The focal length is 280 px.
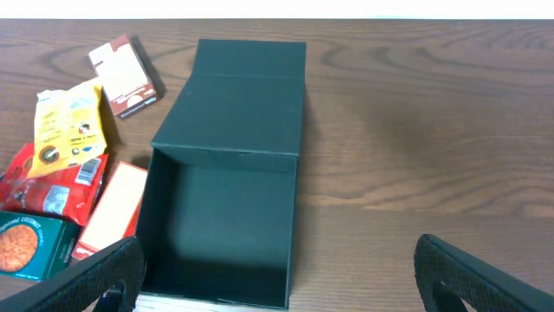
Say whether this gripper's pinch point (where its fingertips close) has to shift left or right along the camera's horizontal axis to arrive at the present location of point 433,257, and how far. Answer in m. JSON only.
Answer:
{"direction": "right", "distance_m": 0.048}

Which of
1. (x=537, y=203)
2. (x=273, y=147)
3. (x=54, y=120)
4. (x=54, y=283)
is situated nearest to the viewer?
(x=54, y=283)

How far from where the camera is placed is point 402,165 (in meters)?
0.427

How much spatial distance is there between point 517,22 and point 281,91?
0.439 metres

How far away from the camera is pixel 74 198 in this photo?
1.342 feet

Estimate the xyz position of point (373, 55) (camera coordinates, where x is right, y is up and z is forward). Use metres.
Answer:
(0.174, 0.174, 0.490)

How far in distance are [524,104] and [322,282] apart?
42.4 centimetres

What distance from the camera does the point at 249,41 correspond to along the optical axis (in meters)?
0.514

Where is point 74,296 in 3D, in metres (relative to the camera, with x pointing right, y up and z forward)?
(-0.046, -0.033, 0.065)

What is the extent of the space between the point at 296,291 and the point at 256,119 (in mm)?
247

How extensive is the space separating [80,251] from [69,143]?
16.9cm

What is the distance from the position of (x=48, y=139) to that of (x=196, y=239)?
28.3cm

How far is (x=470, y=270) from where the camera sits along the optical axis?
0.225ft

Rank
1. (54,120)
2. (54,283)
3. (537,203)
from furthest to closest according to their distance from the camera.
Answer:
(54,120) > (537,203) > (54,283)

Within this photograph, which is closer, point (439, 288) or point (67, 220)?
point (439, 288)

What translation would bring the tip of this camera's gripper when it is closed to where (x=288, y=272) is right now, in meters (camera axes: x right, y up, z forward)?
(0.016, -0.098, 0.222)

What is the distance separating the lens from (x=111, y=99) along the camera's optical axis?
46.5 cm

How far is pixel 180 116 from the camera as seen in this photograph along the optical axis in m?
0.416

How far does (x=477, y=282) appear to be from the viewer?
6.6cm

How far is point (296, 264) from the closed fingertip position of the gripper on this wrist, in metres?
0.323

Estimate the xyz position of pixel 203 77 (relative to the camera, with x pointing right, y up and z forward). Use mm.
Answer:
(-124, 135, 492)

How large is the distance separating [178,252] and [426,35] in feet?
1.800

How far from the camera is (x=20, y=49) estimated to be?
543 millimetres

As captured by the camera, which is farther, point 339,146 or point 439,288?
point 339,146

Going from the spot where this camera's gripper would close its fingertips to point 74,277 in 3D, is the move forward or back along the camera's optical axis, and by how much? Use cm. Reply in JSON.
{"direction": "back", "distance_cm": 3.0}

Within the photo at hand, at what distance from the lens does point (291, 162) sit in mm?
378

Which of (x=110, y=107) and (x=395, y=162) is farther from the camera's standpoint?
(x=110, y=107)
